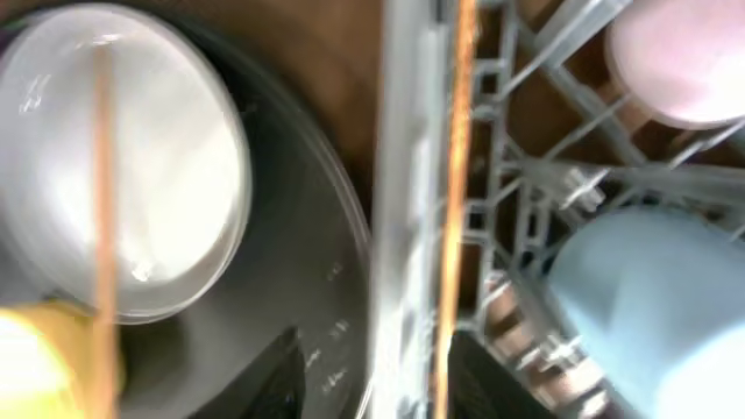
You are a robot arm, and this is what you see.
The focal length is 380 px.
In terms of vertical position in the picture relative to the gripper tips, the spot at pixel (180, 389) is further down.
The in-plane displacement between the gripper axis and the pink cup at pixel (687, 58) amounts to 10.8 cm right and 6.5 cm up.
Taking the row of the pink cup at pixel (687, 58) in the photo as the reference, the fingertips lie below it.
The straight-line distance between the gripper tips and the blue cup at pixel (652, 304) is 8.9 cm.
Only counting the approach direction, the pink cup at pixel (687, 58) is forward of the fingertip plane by 6.6 cm.
